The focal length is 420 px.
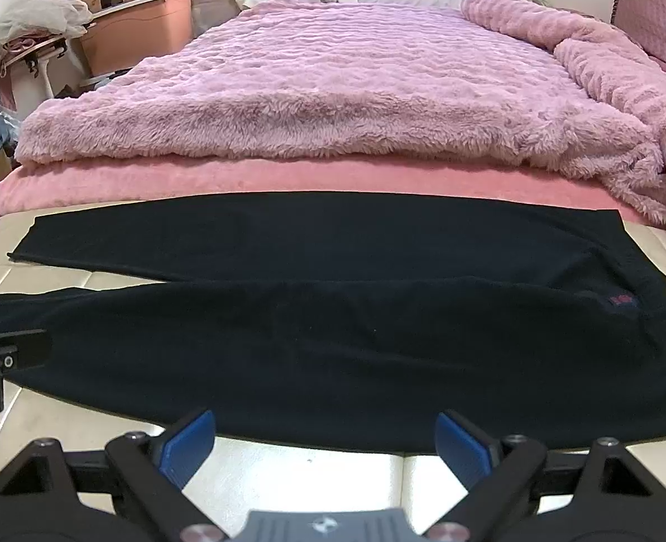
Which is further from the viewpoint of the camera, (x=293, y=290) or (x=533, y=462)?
(x=293, y=290)

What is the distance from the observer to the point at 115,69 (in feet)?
5.906

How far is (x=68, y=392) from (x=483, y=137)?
2.063 ft

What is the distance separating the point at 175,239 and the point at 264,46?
0.899m

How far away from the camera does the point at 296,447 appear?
1.011 ft

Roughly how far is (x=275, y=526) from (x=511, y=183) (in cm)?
62.6

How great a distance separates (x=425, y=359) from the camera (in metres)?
0.351

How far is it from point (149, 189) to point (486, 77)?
2.397 ft

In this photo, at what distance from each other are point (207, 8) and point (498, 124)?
6.852 ft

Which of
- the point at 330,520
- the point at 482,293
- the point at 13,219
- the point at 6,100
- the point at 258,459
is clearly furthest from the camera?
the point at 6,100

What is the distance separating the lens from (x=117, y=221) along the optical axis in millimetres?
567

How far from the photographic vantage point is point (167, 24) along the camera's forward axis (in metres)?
1.666

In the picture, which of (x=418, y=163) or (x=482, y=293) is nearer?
(x=482, y=293)

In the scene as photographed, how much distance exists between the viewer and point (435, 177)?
59.7 cm

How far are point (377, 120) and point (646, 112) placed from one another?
1.562 feet

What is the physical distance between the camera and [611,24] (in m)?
1.712

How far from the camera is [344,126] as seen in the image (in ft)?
1.997

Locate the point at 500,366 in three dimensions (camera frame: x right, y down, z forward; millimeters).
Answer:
(147, 81, 339)

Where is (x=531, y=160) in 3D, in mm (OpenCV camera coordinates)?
(311, -180, 592)

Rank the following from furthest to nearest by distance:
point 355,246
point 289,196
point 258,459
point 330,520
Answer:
point 289,196 > point 355,246 > point 258,459 > point 330,520

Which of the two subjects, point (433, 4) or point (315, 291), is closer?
point (315, 291)

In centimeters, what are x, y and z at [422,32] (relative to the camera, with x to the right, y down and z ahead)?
(31.5, -85.1, 128.9)

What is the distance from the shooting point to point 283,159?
0.637 metres
